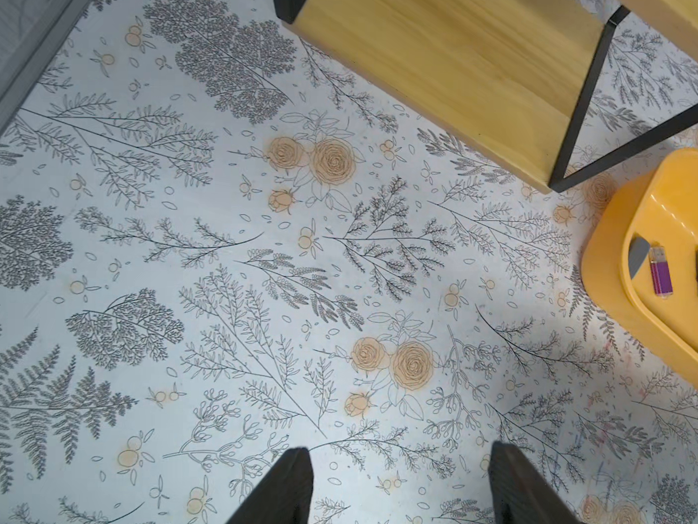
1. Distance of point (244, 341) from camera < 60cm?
Yes
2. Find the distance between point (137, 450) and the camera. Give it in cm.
Looks like 26.2cm.
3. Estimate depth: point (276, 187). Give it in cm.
Roughly 29.0cm from the viewpoint.
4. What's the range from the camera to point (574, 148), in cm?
I'd estimate 32.0cm.
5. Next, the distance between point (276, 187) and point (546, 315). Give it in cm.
roughly 27.1cm
